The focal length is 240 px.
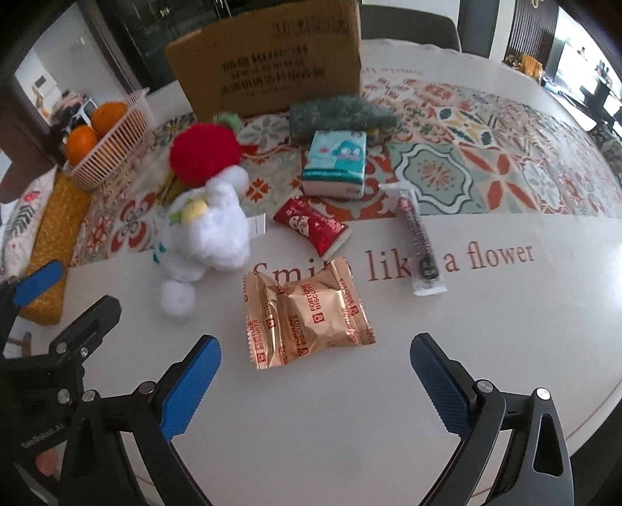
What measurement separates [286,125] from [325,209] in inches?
5.84

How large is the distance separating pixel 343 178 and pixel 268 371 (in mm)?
164

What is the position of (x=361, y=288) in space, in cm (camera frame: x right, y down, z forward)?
(3.6, 1.6, 18.1)

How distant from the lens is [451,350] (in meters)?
0.15

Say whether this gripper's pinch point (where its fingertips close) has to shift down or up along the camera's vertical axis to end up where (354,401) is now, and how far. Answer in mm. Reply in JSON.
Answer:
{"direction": "down", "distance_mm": 59}

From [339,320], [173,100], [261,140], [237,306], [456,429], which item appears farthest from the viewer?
[173,100]

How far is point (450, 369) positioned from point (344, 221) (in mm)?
153

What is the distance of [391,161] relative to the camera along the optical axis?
0.22 meters

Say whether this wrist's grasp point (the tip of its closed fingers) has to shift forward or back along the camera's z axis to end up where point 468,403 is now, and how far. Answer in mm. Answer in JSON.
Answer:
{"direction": "back", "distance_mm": 71}

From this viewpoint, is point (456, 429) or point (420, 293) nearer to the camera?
point (456, 429)

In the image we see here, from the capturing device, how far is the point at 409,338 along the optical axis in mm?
162

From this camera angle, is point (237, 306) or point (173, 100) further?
point (173, 100)

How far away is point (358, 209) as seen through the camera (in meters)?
0.21

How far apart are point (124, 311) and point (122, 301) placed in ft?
0.05

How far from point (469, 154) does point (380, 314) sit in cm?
22.3

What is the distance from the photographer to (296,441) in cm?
14.4

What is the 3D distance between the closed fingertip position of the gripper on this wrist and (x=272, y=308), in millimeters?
37

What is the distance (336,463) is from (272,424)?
0.06 m

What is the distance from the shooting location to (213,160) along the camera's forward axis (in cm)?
20.2

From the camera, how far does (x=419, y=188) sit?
0.21 meters

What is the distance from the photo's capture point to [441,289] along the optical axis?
0.540 ft

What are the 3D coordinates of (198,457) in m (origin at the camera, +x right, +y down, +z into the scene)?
(-0.101, 0.165, 0.141)

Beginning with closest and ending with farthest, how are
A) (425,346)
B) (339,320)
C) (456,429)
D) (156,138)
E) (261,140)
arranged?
1. (456,429)
2. (425,346)
3. (339,320)
4. (261,140)
5. (156,138)

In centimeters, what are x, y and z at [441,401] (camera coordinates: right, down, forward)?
(5.1, 5.3, 7.5)

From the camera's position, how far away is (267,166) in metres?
0.24

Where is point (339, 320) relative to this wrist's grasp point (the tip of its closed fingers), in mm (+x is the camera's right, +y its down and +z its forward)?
(15, -3, 22)

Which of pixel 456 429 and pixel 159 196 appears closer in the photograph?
pixel 456 429
